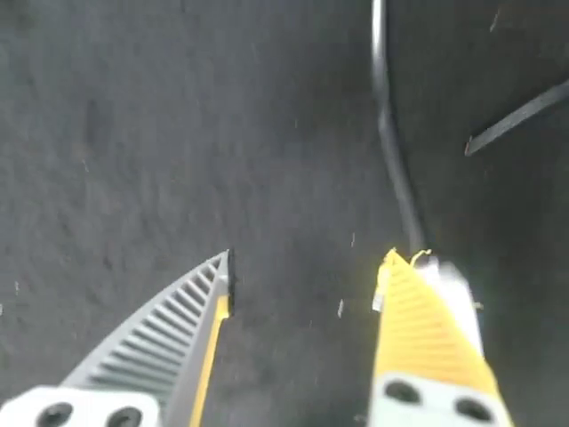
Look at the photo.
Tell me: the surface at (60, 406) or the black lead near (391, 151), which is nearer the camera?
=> The surface at (60, 406).
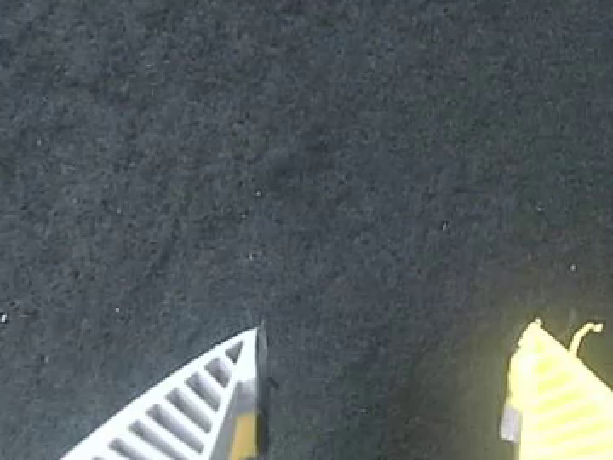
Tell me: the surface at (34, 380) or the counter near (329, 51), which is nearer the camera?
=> The surface at (34, 380).
